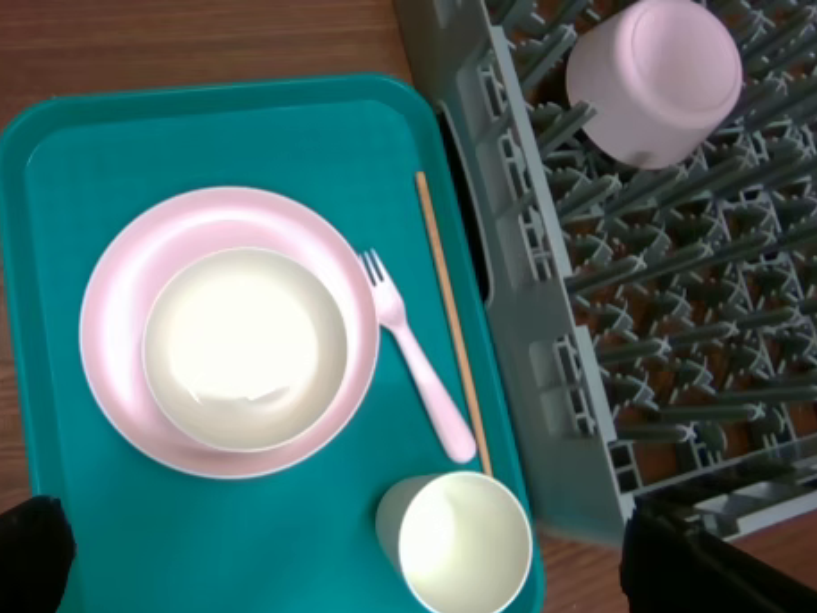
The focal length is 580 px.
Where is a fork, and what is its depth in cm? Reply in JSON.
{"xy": [447, 420], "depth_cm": 39.8}
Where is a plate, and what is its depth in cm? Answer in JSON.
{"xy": [213, 220], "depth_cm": 38.7}
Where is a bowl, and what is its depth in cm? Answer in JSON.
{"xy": [245, 345], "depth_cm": 38.4}
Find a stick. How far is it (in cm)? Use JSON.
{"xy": [421, 176], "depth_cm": 43.2}
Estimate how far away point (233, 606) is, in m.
0.359
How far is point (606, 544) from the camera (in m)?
0.342
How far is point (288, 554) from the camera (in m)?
0.370
